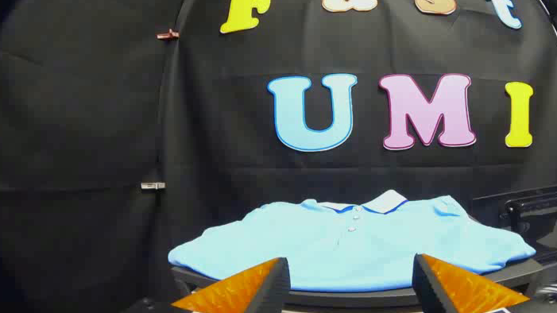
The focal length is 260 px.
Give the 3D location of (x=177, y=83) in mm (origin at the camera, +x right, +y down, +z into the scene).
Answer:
(-418, -311, 918)

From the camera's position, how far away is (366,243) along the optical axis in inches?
10.80

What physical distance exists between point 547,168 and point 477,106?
46.7cm

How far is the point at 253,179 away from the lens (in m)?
0.89

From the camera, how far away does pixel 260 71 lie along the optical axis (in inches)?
34.77

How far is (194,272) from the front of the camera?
0.25 meters

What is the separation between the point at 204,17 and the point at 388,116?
91.9cm

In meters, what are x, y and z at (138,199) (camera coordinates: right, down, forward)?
(-0.534, 0.180, 0.826)

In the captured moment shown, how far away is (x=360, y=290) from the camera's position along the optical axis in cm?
19.3

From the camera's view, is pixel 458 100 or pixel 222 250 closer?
pixel 222 250

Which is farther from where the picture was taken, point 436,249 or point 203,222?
point 203,222

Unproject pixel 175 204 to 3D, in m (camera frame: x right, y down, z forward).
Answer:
(-0.409, 0.206, 0.911)

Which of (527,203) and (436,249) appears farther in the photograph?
(527,203)

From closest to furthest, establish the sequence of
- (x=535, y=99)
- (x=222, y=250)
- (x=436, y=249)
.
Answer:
(x=436, y=249) < (x=222, y=250) < (x=535, y=99)

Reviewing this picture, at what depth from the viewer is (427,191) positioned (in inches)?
30.23

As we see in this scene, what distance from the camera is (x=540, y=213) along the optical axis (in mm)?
326

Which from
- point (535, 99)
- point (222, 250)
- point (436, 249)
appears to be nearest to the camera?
point (436, 249)

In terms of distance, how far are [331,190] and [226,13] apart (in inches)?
36.44

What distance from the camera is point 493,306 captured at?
0.06 metres

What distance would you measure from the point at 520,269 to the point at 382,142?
2.328 feet

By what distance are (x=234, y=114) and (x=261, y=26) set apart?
41.4 centimetres

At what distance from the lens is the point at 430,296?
0.09 metres

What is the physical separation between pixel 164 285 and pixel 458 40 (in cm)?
166.3
